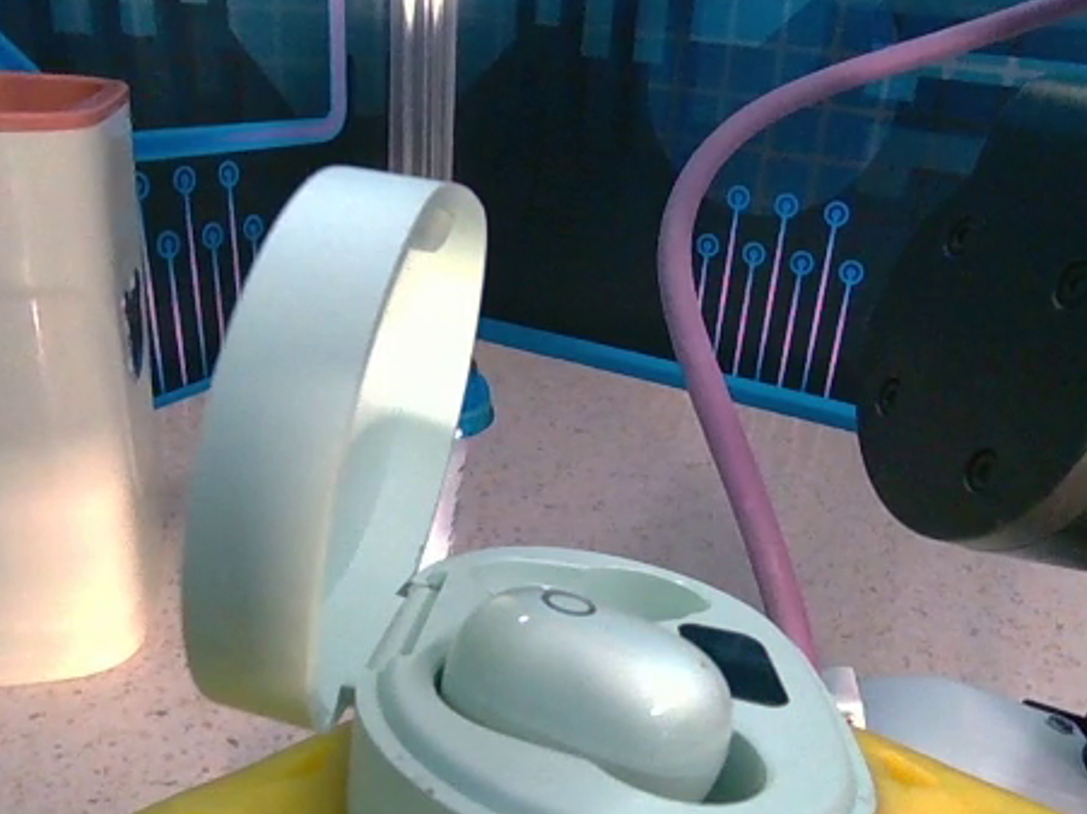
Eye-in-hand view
- What's the biggest dimension of the white earbud at x=555, y=673?
- Roughly 2.1 cm at its longest.
- The lid at x=345, y=355 and the white earbud at x=555, y=673: distance?
- approx 2.7 cm
- Where along the depth axis is the lid at x=345, y=355, counting from the camera?
- Close to 6.6 cm.
